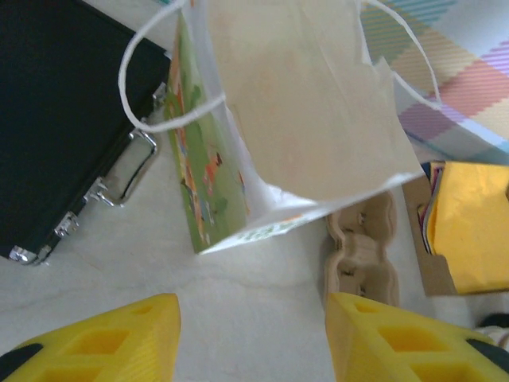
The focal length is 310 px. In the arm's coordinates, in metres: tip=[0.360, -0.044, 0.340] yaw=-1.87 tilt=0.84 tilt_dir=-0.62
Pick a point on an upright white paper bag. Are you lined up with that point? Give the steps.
Upright white paper bag: pixel (311, 118)
Spot straight below the gripper: (162, 302)
Gap right in the picture ≈ 0.055 m
Gap up in the picture ≈ 0.105 m
Picture right, in the arm's axes = (cos(yaw), sin(yaw)) = (cos(-1.87), sin(-1.87)) = (-0.295, -0.956)
Picture up, in the arm's axes = (-sin(yaw), cos(yaw)) = (0.956, -0.295)
Move = gap right · picture right + gap up · picture up = 0.055 · (-0.295, -0.956) + 0.105 · (0.956, -0.295) = (0.084, -0.084) m
Goal = tip + move = (0.360, -0.044) + (0.084, -0.084) = (0.444, -0.128) m
Distance to move = √(0.084² + (-0.084)²) = 0.119 m
Lined up (within 0.02 m)? 0.119 ≥ 0.02, so no
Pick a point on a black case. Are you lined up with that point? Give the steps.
Black case: pixel (55, 118)
Spot straight below the gripper: (162, 302)
Gap right in the picture ≈ -0.135 m
Gap up in the picture ≈ 0.189 m
Picture right, in the arm's axes = (cos(yaw), sin(yaw)) = (cos(-1.87), sin(-1.87)) = (-0.295, -0.956)
Picture up, in the arm's axes = (-sin(yaw), cos(yaw)) = (0.956, -0.295)
Move = gap right · picture right + gap up · picture up = -0.135 · (-0.295, -0.956) + 0.189 · (0.956, -0.295) = (0.221, 0.073) m
Goal = tip + move = (0.360, -0.044) + (0.221, 0.073) = (0.581, 0.029) m
Distance to move = √(0.221² + 0.073²) = 0.233 m
Lined up (within 0.02 m)? 0.233 ≥ 0.02, so no
